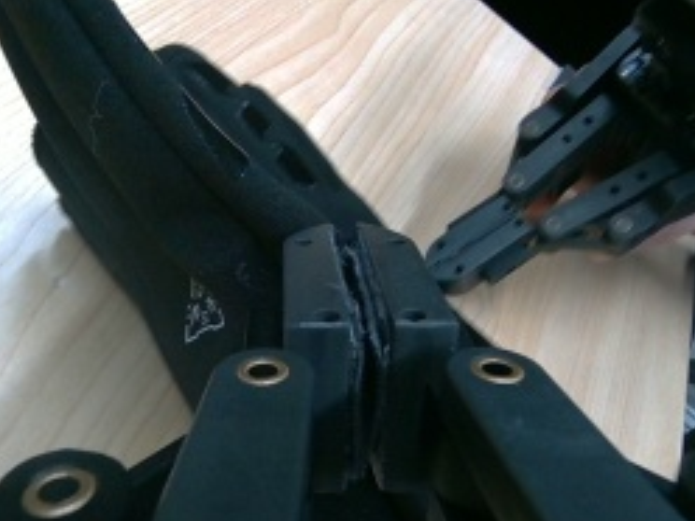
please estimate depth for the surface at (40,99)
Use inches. 5.1 inches
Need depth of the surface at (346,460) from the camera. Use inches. 3.4 inches
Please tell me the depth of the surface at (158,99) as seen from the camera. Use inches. 4.5 inches
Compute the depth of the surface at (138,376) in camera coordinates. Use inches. 6.7 inches
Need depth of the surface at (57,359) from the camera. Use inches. 6.3 inches
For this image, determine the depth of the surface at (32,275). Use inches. 6.7 inches
